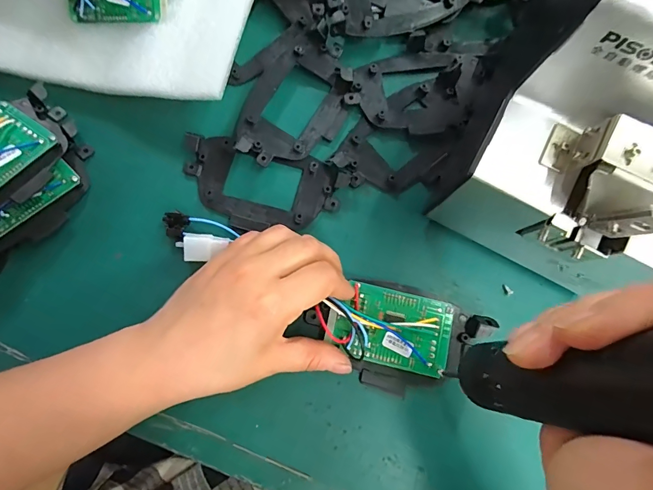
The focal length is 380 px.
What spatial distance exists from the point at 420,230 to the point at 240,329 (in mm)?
152

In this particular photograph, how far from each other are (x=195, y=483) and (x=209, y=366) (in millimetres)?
177

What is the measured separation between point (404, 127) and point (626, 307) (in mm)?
199

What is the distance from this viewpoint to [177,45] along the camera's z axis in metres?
0.267

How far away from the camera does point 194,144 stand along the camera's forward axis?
0.274 metres

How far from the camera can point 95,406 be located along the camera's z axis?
0.194 m

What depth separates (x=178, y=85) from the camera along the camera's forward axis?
259 millimetres

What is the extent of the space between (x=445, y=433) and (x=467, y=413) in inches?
0.76

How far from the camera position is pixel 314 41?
30.1cm

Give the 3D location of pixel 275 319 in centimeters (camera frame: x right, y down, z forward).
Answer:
(-2.8, 4.0, 20.0)

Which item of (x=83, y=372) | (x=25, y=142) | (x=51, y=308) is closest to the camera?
(x=83, y=372)

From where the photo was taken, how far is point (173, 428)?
24.2 cm

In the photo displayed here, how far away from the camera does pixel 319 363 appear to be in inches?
9.39

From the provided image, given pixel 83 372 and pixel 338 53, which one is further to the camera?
pixel 338 53

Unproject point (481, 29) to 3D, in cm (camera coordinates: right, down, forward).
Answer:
(12.3, -17.3, 31.7)

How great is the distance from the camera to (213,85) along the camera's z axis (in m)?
0.256

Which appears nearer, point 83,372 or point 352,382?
point 83,372

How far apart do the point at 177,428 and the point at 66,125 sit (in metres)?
0.232

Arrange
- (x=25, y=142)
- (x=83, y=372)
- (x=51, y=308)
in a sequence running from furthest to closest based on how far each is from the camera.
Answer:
(x=51, y=308) → (x=25, y=142) → (x=83, y=372)

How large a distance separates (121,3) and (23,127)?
0.389ft

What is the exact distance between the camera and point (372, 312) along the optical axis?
0.258m

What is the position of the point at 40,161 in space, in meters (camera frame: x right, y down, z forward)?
(-0.201, -0.059, 0.247)
